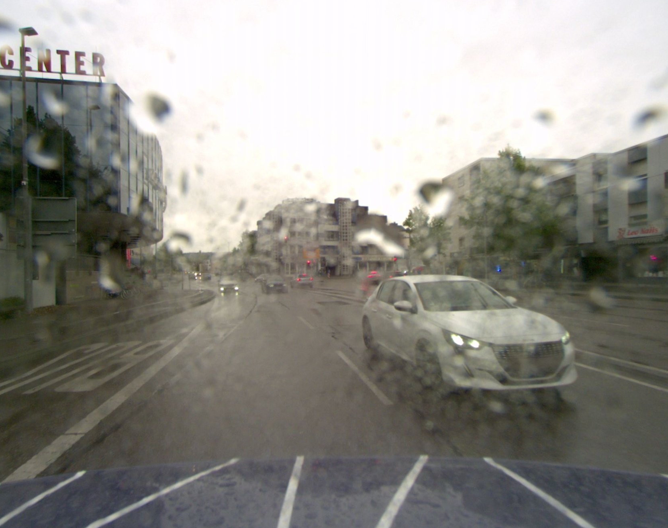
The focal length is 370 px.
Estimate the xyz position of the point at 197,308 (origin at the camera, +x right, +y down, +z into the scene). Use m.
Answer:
(-7.21, 2.31, 18.46)

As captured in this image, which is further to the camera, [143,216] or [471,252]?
[471,252]

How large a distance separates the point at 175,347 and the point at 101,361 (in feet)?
5.46

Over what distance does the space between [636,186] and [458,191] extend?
26.2 meters

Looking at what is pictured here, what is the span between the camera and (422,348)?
16.4 ft

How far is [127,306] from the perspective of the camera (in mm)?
19130

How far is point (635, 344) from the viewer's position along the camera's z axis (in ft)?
25.4

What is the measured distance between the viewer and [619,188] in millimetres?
27026

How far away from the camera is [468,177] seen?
4908 centimetres

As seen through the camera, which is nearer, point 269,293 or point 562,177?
point 269,293

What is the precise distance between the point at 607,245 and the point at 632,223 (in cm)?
228

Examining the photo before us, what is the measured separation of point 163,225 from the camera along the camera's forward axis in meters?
29.4

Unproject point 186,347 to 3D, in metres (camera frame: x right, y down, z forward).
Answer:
(-3.56, 2.00, 8.36)

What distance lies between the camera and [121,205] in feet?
62.4

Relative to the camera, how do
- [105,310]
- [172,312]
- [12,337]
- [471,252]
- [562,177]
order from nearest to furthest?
1. [12,337]
2. [172,312]
3. [105,310]
4. [562,177]
5. [471,252]

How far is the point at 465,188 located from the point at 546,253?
61.0 feet

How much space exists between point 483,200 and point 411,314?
26.9m

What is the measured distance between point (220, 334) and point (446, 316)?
267 inches

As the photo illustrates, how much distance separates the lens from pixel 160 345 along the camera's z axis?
8655 mm

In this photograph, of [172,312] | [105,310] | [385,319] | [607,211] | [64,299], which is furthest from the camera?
[607,211]

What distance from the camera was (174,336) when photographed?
993 centimetres

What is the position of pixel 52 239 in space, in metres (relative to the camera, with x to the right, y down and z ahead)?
(-12.78, -1.11, 15.44)

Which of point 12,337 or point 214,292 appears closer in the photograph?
point 12,337
